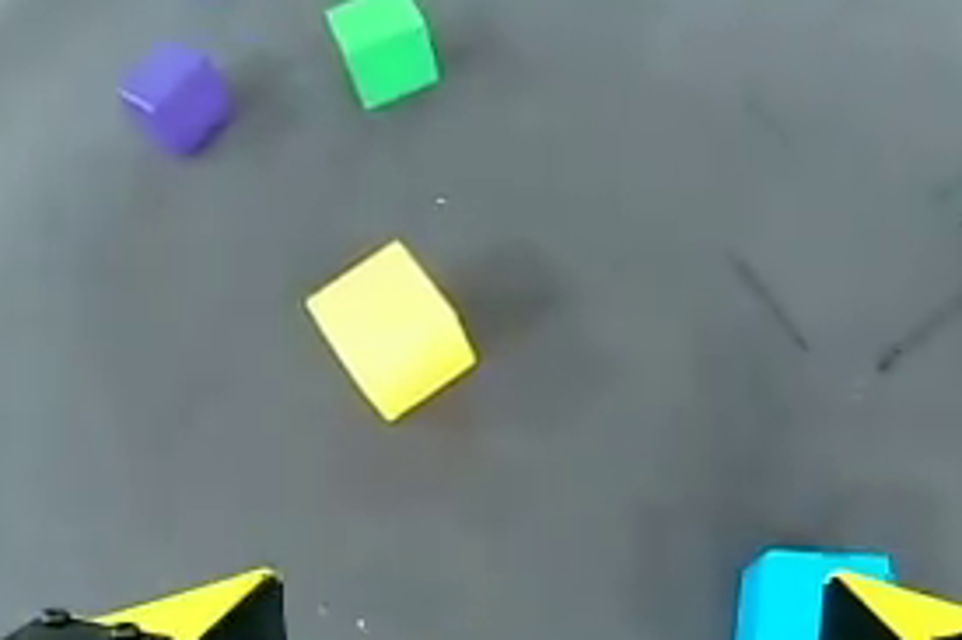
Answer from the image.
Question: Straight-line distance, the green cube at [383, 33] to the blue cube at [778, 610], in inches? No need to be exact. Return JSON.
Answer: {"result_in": 8}

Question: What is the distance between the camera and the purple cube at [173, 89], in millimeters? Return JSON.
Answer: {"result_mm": 232}

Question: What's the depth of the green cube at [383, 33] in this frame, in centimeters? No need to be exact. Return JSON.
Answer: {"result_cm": 23}

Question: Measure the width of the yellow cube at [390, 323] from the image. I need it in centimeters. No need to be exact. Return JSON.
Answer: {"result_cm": 3}

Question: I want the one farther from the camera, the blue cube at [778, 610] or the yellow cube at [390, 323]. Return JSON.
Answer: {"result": "yellow cube"}

